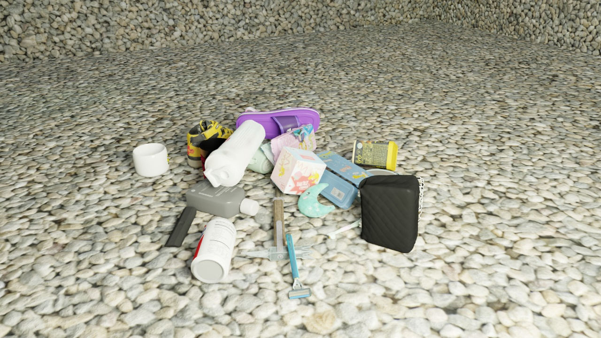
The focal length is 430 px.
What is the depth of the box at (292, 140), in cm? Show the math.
Edge pixels: (263, 152), (314, 135)
Physical size across the view ≈ 15.3 cm
Size in the image = √((314 - 263)² + (152 - 135)²) = 54 px
Depth = focal length × physical size / size in the image = 430 × 15.3 / 54 = 121.8 cm
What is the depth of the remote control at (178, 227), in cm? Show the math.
Edge pixels: (192, 207), (172, 246)
Physical size across the view ≈ 10.0 cm
Size in the image = √((192 - 172)² + (246 - 207)²) = 44 px
Depth = focal length × physical size / size in the image = 430 × 10.0 / 44 = 97.7 cm
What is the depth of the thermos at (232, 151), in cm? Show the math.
Edge pixels: (210, 182), (264, 128)
Physical size across the view ≈ 19.2 cm
Size in the image = √((264 - 210)² + (182 - 128)²) = 76 px
Depth = focal length × physical size / size in the image = 430 × 19.2 / 76 = 108.6 cm
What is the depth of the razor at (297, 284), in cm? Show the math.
Edge pixels: (290, 234), (293, 298)
Physical size across the view ≈ 12.4 cm
Size in the image = √((293 - 290)² + (298 - 234)²) = 64 px
Depth = focal length × physical size / size in the image = 430 × 12.4 / 64 = 83.3 cm
